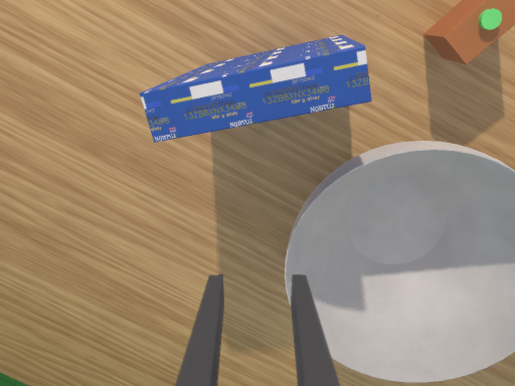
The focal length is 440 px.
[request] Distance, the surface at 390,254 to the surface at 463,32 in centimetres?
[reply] ~26.5 centimetres.
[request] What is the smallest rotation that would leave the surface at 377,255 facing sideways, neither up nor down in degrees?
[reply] ~89 degrees.
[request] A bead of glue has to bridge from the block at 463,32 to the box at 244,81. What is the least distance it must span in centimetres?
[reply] ~7.9 centimetres.
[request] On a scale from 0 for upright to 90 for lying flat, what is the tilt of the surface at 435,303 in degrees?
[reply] ~37 degrees.
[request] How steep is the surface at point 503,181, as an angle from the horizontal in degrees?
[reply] ~67 degrees.
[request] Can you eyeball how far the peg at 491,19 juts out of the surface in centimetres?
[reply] ~0.7 centimetres.
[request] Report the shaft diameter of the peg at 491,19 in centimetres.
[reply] ~1.6 centimetres.
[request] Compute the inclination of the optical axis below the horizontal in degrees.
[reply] ~68 degrees.
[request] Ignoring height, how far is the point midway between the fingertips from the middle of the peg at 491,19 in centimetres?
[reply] ~17.2 centimetres.
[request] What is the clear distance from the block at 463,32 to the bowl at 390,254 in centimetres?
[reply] ~6.8 centimetres.
